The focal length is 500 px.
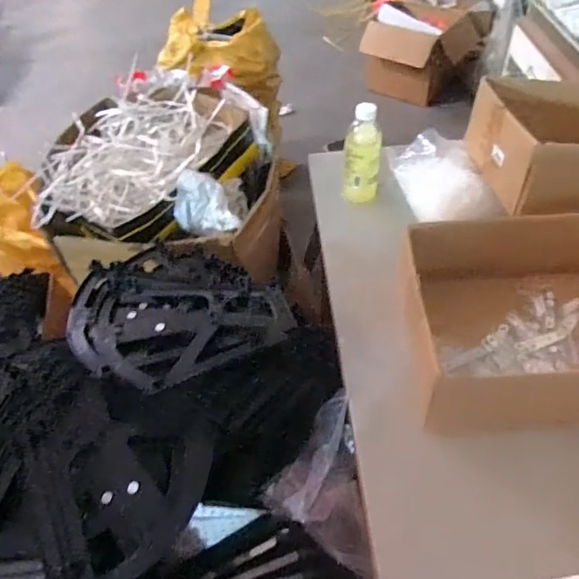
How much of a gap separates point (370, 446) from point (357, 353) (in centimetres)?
12.3

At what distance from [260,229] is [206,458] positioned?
0.43 metres

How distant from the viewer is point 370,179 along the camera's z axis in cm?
84.6

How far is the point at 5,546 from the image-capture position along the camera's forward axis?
0.55m

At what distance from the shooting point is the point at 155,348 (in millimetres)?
616

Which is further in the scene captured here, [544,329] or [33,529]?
[544,329]

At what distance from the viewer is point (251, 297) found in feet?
2.27

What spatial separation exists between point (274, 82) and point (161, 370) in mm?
1538

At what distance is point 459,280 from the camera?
2.514 feet

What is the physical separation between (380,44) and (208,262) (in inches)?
78.96

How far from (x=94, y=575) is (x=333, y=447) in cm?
29.6

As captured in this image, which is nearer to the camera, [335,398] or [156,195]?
[335,398]

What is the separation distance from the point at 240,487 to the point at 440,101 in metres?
2.21

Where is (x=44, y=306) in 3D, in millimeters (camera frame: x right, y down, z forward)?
(-555, 40, 1129)

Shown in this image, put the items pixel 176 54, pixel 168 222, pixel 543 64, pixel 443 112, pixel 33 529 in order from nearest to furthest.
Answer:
pixel 33 529, pixel 168 222, pixel 543 64, pixel 176 54, pixel 443 112

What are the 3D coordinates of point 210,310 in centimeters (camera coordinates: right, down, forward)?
(-10.7, 2.8, 67.1)

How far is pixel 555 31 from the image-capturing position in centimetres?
132.9

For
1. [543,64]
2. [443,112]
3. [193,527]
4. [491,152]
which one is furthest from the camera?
[443,112]

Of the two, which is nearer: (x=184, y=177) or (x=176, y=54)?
(x=184, y=177)

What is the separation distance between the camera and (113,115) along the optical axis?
963mm

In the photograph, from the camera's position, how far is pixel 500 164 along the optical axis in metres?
0.76

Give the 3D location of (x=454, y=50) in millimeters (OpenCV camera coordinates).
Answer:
(761, -1104, 2324)

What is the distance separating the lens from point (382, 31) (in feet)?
7.73
